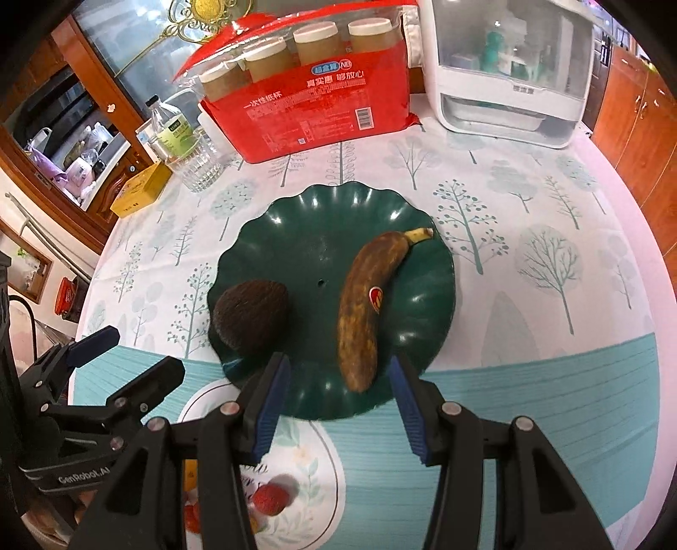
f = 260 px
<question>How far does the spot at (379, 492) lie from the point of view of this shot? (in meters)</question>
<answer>about 0.166m</answer>
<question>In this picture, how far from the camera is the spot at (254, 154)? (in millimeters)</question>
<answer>about 362mm</answer>
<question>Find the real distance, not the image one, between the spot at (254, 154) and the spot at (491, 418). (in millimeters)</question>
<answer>about 464mm</answer>
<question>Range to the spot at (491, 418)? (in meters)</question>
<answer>about 0.170m</answer>
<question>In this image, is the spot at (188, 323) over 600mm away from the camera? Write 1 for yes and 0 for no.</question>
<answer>0</answer>
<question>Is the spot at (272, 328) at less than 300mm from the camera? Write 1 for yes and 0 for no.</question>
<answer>1</answer>
